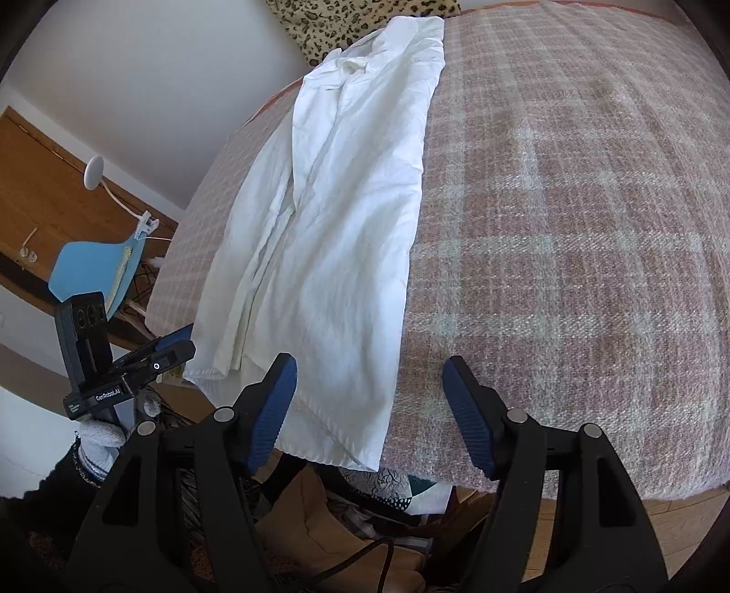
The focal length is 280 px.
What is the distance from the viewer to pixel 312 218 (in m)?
0.212

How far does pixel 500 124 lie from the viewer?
0.151 meters

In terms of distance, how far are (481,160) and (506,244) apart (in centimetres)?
6.3

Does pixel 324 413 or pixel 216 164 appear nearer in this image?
pixel 324 413

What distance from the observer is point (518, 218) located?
12.5cm

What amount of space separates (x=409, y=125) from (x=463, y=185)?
0.085 m

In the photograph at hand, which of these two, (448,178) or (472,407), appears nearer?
(472,407)

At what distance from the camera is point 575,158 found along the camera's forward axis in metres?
0.115

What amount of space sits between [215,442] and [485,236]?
5.59 inches

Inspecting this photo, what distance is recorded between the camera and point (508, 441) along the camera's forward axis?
65mm

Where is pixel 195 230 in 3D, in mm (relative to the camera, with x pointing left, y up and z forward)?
(318, 109, 445)

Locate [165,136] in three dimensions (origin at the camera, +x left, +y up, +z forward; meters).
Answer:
(0.868, 0.660, 0.847)

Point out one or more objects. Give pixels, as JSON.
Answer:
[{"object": "blue chair", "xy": [91, 273]}]

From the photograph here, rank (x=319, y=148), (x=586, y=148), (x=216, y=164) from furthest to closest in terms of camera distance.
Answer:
(x=216, y=164) → (x=319, y=148) → (x=586, y=148)

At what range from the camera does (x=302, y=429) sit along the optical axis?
6.30 inches

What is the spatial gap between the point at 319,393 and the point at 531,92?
26.1 centimetres

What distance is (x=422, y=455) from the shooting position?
0.113m

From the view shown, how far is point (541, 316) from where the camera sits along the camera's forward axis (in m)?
0.104
